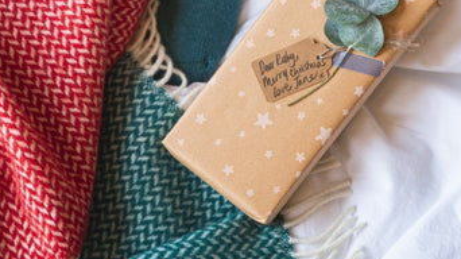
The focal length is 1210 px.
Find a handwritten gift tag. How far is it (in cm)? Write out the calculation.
Pixel: (293, 69)
Opposite edges: (259, 84), (330, 51)
Size in the image = sqrt((330 - 259)^2 + (84 - 51)^2) = 78 px
True size: about 6.4 cm
Distance from the camera = focal length * true size / size in the image = 1210 * 6.4 / 78 = 99.3 cm
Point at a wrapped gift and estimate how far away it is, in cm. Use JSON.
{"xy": [298, 78], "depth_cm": 99.2}
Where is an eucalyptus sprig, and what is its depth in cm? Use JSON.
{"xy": [361, 2], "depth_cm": 99.5}
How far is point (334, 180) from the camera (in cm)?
100.7
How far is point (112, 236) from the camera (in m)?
1.003
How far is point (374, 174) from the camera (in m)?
0.999
